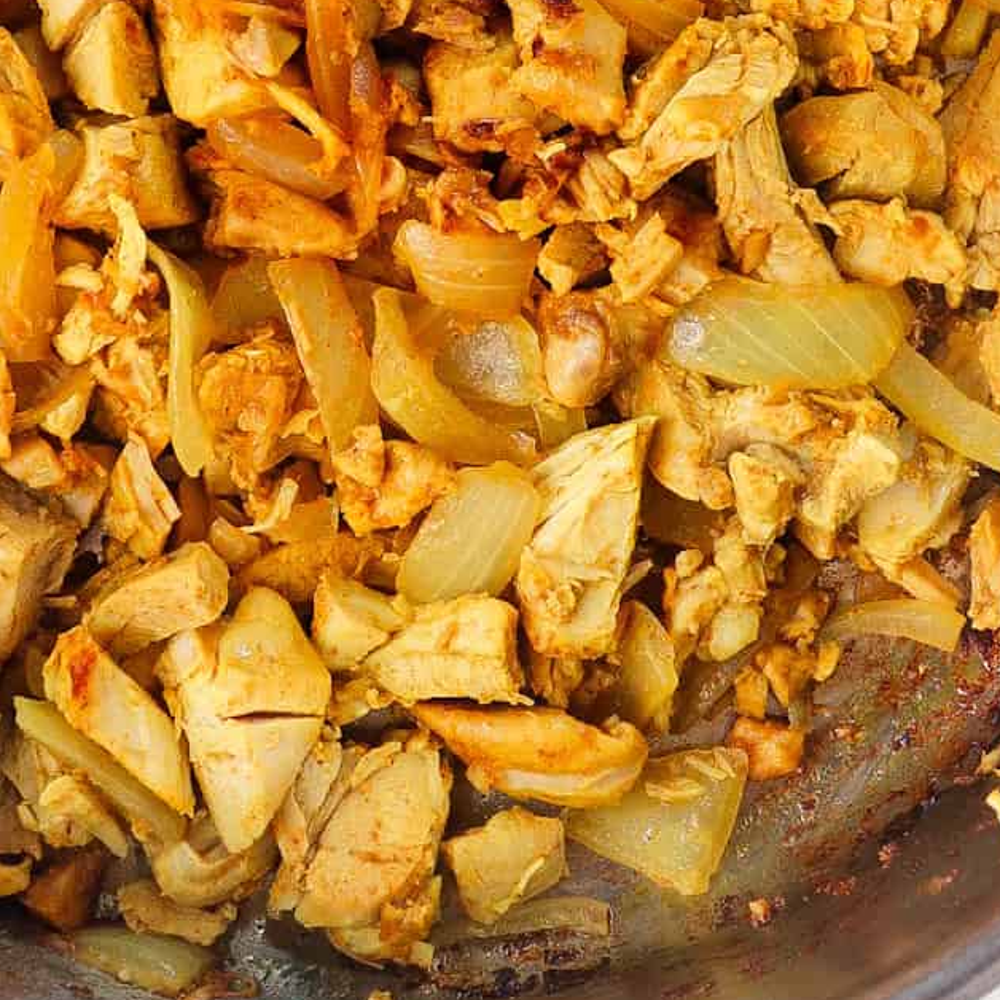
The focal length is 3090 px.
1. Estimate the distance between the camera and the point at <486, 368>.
17.9in
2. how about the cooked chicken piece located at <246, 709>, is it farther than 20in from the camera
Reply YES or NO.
NO
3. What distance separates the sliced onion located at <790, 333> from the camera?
17.5in
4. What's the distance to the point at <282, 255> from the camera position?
17.6in
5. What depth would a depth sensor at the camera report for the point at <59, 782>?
17.4in
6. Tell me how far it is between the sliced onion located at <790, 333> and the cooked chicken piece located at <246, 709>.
3.7in
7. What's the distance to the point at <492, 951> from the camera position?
18.2in
